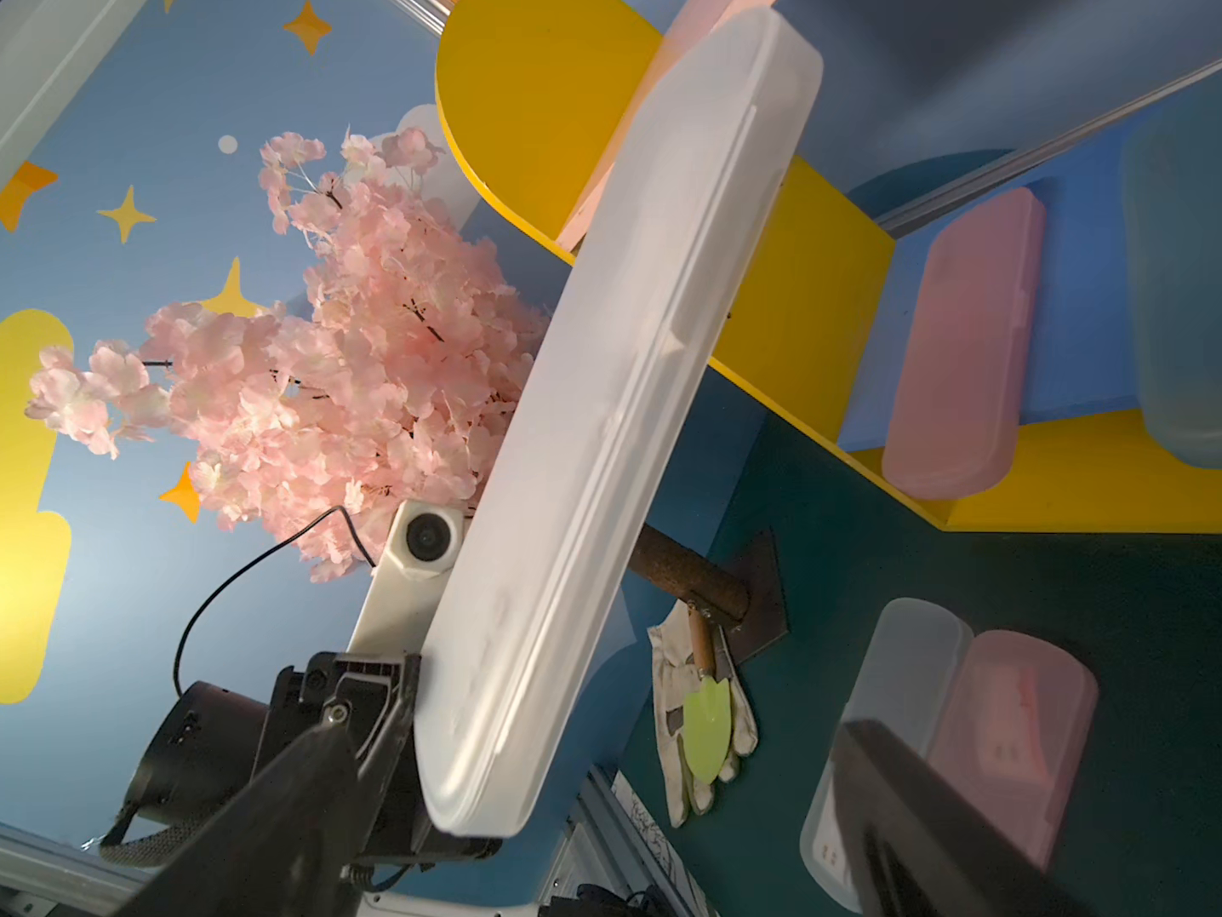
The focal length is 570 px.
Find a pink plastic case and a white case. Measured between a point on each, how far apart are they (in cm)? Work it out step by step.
Pink plastic case: pixel (954, 427), depth ~ 34.7 cm
White case: pixel (659, 271), depth ~ 14.4 cm
Offset across the image ~ 21.1 cm
Depth offset = 34.7 - 14.4 = 20.3 cm
Total distance = sqrt(offset across the image**2 + depth offset**2) = sqrt(21.1**2 + 20.3**2) = 29.3 cm
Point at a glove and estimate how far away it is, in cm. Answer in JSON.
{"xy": [676, 679], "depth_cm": 72.2}
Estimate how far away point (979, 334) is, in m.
0.365
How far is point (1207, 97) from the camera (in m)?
0.306
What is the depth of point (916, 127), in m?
0.578
